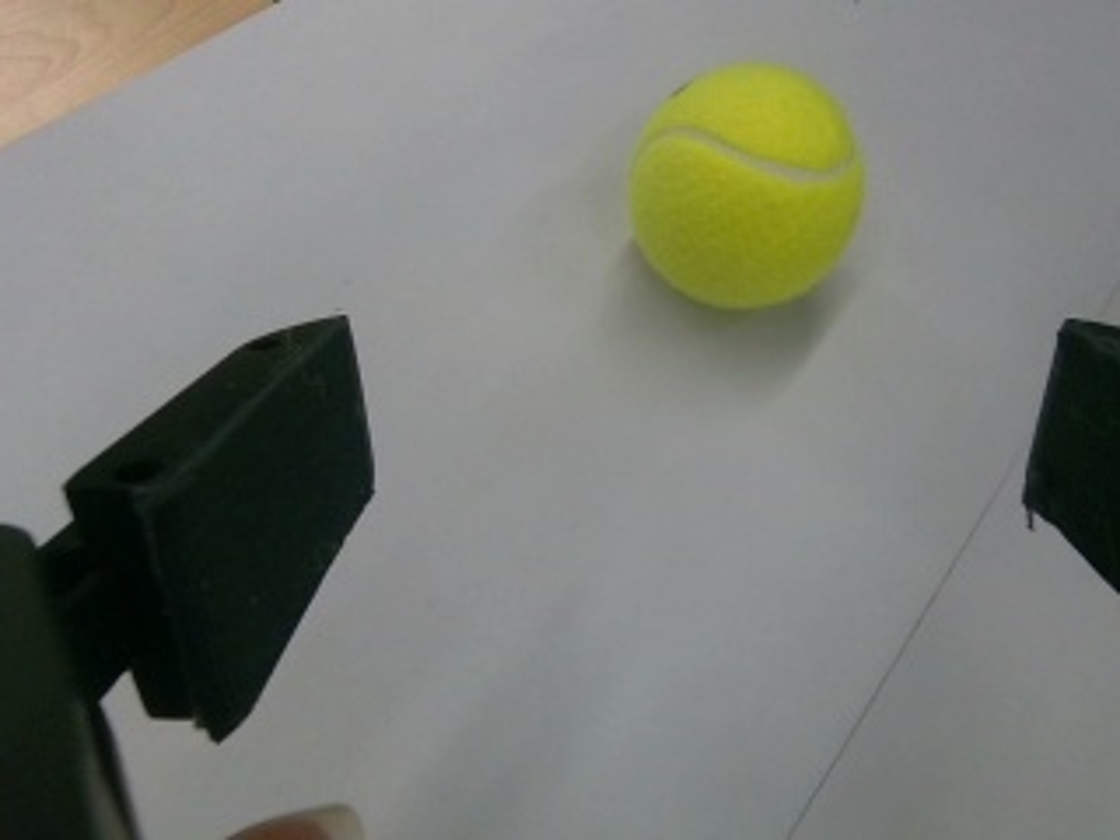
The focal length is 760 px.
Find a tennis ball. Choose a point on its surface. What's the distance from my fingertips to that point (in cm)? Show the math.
Where the fingertips would meet: at (684, 387), depth ~ 10.8 cm
Tennis ball: at (747, 169), depth ~ 18.8 cm
Forward = object depth - fingertip depth = 18.8 - 10.8 = 8.0 cm
Right of the fingertips ~ 1.9 cm
Down from the fingertips ~ -5.8 cm
Distance = sqrt(forward**2 + right**2 + down**2) = sqrt(8.0**2 + 1.9**2 + (-5.8)**2) = 10.1 cm
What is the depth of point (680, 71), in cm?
28.7
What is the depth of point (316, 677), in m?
0.18
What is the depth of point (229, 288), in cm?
22.2
